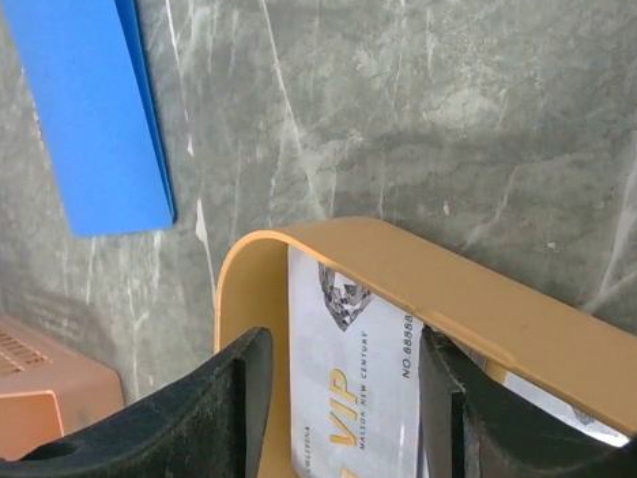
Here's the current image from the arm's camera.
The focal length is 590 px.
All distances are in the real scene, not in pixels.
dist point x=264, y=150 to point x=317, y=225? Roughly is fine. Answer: I get 3 inches.
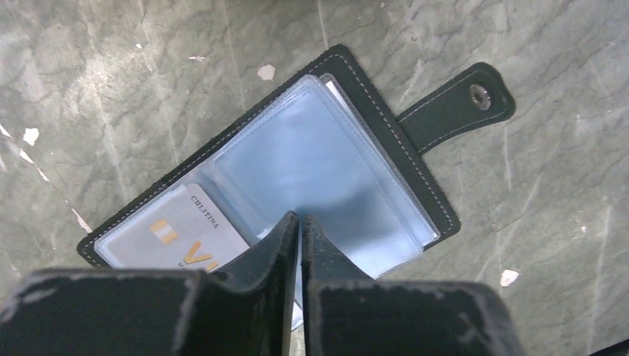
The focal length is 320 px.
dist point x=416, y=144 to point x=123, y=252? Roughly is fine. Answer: I get 6 inches.
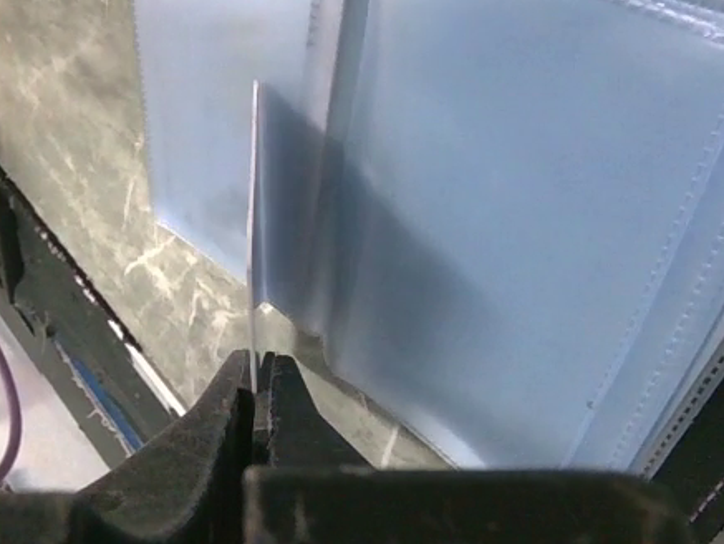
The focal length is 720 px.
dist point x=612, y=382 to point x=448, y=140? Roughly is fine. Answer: I get 2 inches.
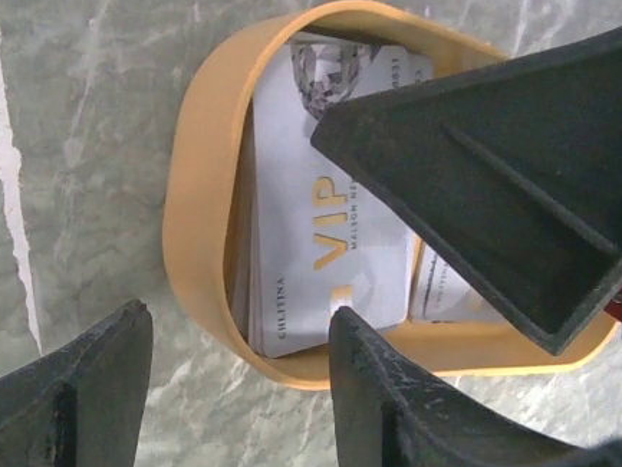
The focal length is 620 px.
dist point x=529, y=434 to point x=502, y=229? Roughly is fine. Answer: I get 3 inches.
